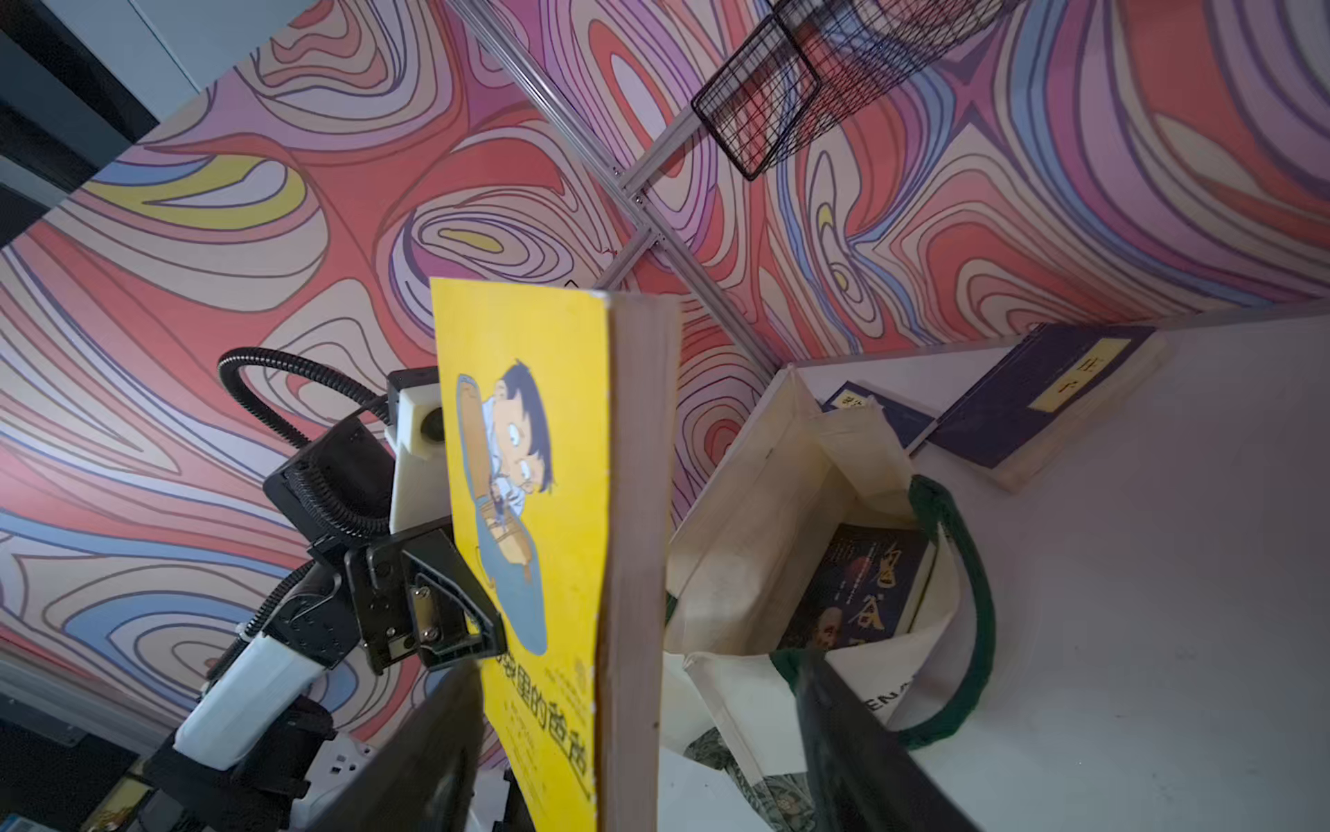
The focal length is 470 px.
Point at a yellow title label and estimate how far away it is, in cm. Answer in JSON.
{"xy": [1101, 353], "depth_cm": 49.9}
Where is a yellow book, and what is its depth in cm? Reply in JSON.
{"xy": [556, 362], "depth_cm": 11.4}
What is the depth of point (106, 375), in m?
0.559
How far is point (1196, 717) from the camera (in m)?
0.303
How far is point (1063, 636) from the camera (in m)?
0.378
